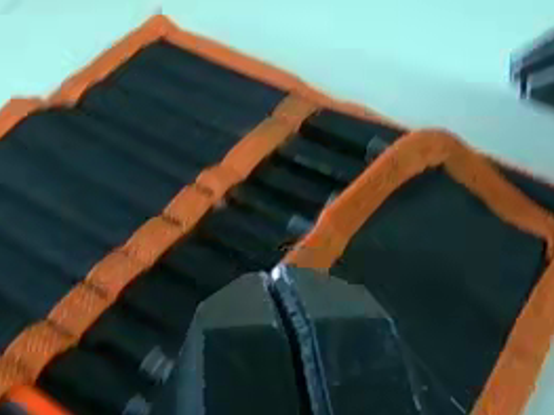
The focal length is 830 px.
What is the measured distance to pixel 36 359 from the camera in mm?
178

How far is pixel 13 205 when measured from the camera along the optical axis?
8.42 inches

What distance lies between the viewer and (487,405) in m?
0.190

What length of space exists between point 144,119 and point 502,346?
0.401ft

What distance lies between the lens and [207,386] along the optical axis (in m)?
0.067

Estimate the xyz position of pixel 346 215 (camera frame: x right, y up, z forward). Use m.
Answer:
(0.017, -0.002, 0.218)

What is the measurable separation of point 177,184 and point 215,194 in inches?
0.43

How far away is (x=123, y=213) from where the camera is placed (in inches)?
8.57

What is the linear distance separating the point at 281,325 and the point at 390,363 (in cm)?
1.0

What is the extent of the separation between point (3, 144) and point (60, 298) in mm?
62

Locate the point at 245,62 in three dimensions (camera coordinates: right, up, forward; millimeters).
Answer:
(-12, 50, 288)

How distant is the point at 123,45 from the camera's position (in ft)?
0.931

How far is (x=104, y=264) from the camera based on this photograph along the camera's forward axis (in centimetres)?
20.2

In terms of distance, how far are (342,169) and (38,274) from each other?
95 mm

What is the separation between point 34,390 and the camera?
17.1 cm

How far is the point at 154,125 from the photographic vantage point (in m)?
0.251

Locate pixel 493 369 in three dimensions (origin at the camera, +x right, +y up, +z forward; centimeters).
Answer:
(5.0, -3.8, 19.8)

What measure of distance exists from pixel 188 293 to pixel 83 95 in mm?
89
